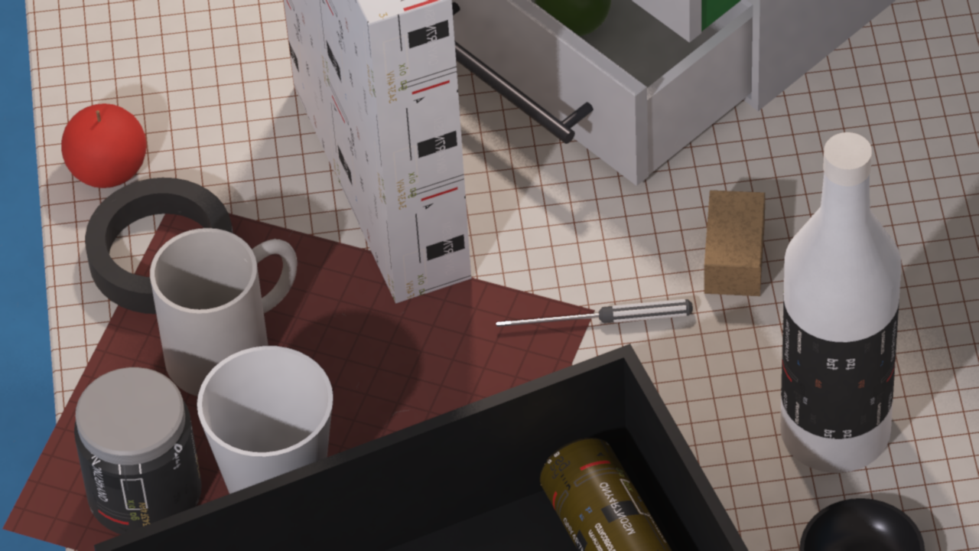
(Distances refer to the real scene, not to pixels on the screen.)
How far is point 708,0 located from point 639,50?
16.2cm

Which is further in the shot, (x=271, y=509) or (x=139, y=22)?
(x=139, y=22)

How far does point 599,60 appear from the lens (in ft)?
9.574

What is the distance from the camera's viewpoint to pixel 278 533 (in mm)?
2734

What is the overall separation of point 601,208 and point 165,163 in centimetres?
32.1

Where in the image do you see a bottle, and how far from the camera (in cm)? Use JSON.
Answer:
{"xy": [840, 321], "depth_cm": 269.3}

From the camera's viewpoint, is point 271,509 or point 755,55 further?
point 755,55

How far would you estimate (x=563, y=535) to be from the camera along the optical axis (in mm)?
2804

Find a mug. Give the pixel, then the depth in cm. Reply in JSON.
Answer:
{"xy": [213, 300], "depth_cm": 291.4}

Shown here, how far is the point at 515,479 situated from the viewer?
9.196ft

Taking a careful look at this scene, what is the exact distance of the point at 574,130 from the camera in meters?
2.998

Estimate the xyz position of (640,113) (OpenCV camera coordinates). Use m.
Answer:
(0.106, -0.114, 2.918)

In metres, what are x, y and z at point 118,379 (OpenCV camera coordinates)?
(-0.249, 0.070, 2.777)

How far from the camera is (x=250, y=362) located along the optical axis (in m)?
2.787

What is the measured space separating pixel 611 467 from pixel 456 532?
0.423ft

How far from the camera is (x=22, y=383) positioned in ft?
12.454

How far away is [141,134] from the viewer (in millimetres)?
2985

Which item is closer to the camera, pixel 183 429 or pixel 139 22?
pixel 183 429

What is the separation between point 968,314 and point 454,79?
416 mm
